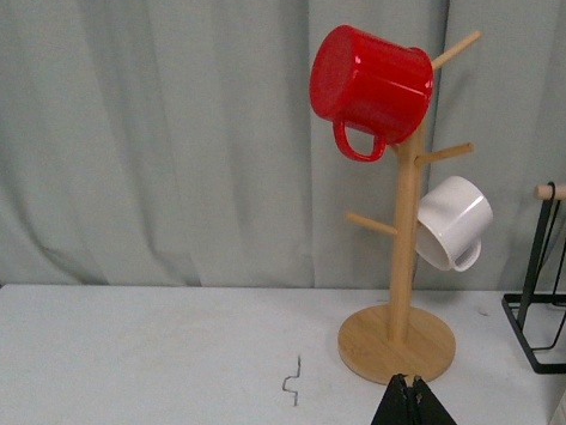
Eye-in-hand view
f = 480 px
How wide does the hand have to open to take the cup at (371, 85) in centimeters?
~9.1 cm

